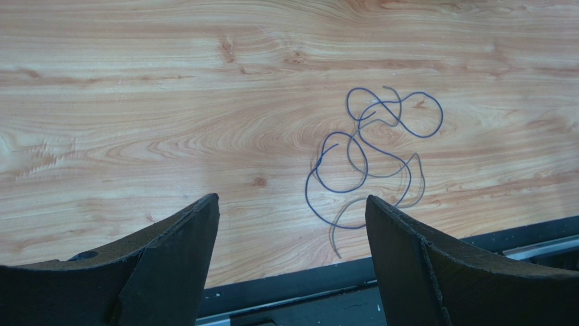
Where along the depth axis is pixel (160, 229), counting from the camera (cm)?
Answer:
9.6 cm
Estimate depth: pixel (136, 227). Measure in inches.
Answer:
12.8 in
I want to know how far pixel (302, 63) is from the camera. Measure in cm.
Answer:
39.2 cm
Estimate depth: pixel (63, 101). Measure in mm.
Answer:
317 mm
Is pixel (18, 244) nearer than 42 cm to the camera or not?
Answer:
yes
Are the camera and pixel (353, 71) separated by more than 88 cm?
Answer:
no
